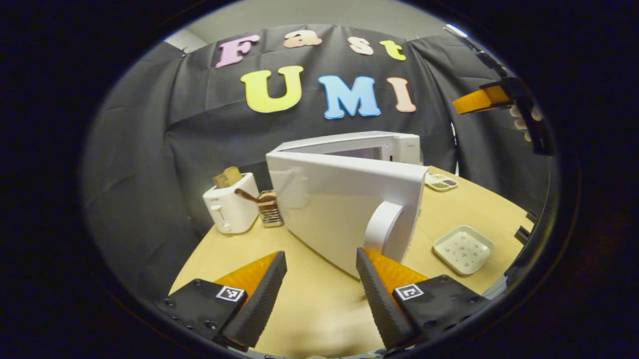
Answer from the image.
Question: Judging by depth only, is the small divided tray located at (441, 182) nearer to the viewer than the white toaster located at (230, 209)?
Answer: No.

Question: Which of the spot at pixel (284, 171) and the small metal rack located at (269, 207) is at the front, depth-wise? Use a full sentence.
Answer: Depth-wise, of the spot at pixel (284, 171) and the small metal rack located at (269, 207), the nearer is the spot at pixel (284, 171).

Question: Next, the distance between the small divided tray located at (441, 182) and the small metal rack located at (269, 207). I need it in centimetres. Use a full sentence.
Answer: A straight line from the small divided tray located at (441, 182) to the small metal rack located at (269, 207) would be 75.9 cm long.

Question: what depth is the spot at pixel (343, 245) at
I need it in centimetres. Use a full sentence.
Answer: The spot at pixel (343, 245) has a depth from the camera of 24.5 cm.

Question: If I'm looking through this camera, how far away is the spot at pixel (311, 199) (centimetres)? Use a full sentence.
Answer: Looking through the camera, the spot at pixel (311, 199) is about 27.6 cm away.

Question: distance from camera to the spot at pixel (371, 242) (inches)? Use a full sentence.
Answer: From where the picture was taken, the spot at pixel (371, 242) is about 5.5 in away.

